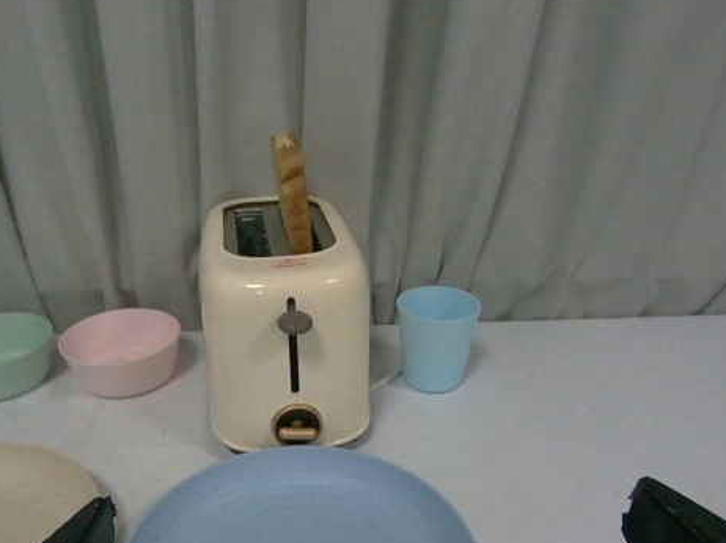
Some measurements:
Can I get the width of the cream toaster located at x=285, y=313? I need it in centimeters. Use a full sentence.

In reality, the cream toaster located at x=285, y=313 is 13cm wide.

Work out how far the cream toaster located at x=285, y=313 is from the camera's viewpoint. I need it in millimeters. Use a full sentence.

From the viewpoint of this photo, the cream toaster located at x=285, y=313 is 439mm away.

